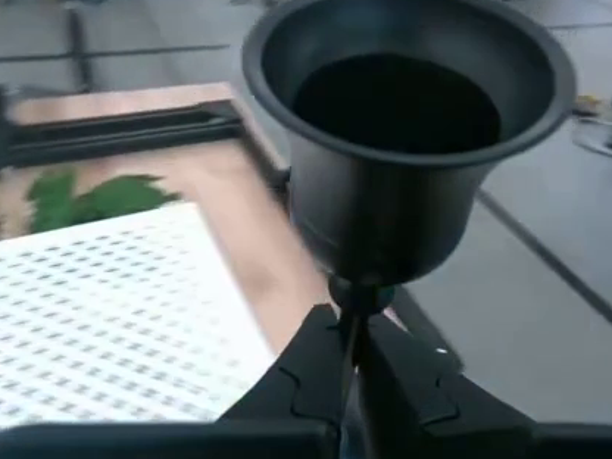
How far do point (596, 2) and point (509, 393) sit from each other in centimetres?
424.7

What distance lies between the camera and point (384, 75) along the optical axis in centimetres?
8.9

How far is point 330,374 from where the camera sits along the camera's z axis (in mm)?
70

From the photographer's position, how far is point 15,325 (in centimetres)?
26.8

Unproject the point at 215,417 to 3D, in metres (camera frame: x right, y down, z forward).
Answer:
(-0.047, 0.098, 0.244)

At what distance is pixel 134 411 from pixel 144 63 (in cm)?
274.9

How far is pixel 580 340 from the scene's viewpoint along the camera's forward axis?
1616mm

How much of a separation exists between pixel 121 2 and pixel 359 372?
3.730m

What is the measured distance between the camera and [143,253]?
0.322 metres

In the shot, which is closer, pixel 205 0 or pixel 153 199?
pixel 153 199

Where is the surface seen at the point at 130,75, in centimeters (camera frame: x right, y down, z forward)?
(-93.4, -81.3, 255.0)

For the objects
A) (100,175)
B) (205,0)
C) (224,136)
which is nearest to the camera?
(100,175)

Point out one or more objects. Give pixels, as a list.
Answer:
- black candle stick holder (406, 109)

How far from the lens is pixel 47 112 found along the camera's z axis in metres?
0.689

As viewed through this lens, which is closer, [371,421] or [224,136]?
[371,421]

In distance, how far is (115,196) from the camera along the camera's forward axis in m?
0.410

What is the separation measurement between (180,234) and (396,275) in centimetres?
27.9

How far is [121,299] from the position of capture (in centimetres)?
29.2
